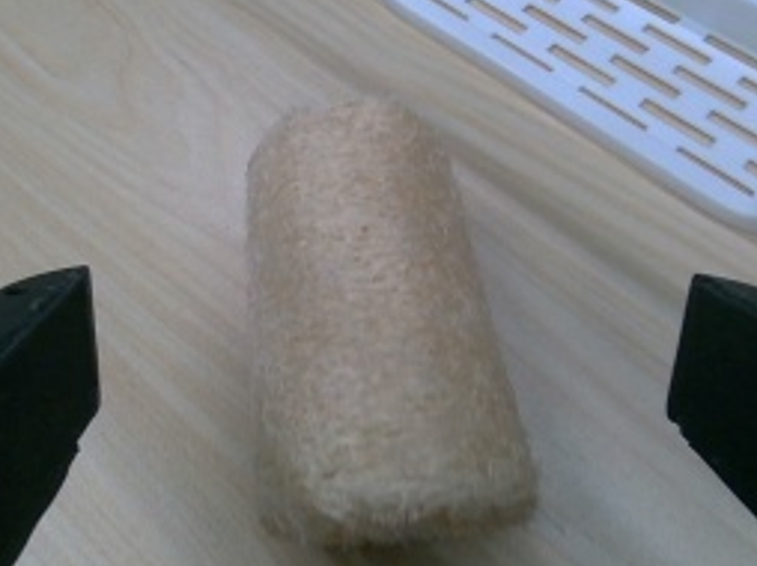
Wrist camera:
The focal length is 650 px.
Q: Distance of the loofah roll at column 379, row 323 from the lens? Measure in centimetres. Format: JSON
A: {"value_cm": 10.5}
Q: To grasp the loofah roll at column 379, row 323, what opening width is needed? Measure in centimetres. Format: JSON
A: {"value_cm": 4.3}
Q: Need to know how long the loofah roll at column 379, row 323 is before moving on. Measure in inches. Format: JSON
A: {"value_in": 3.1}
